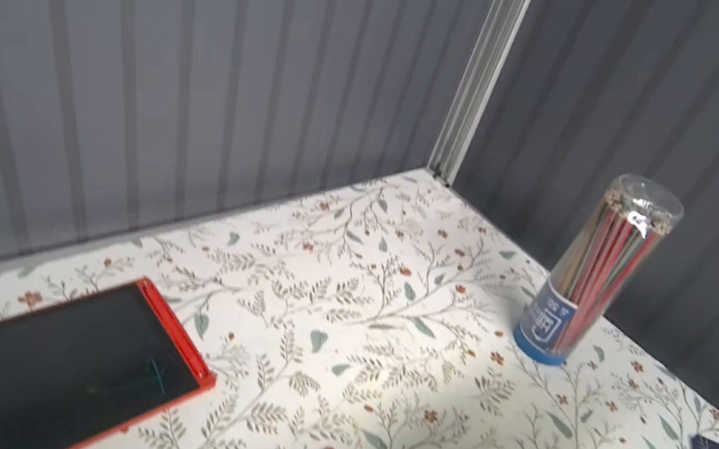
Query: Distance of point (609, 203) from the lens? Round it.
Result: 0.49 m
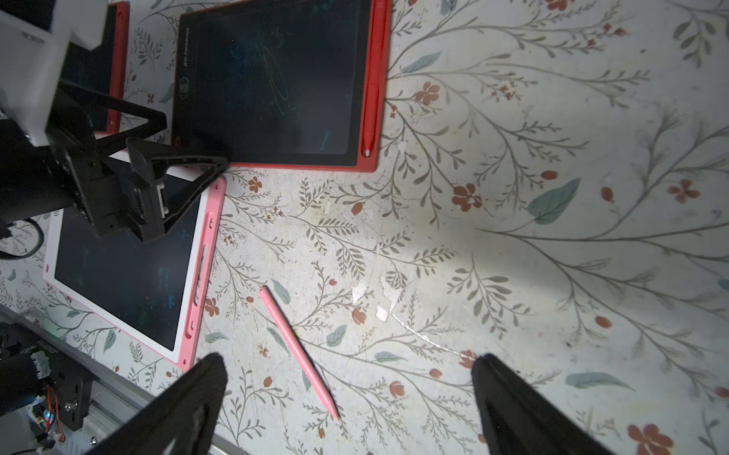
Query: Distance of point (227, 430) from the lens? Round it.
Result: 0.25 m
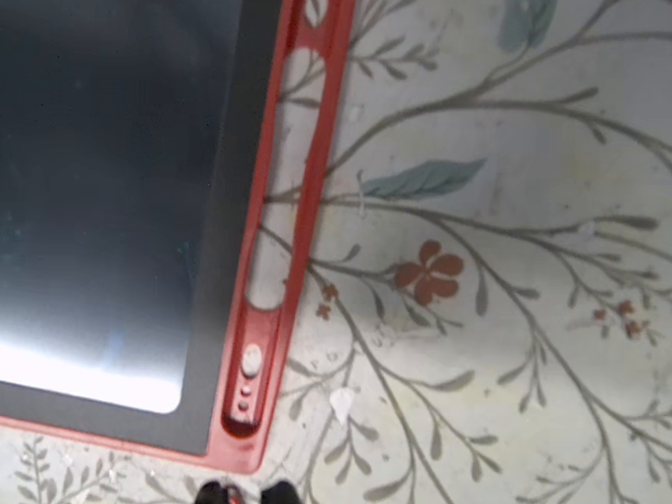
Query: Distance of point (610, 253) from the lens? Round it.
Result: 0.14 m
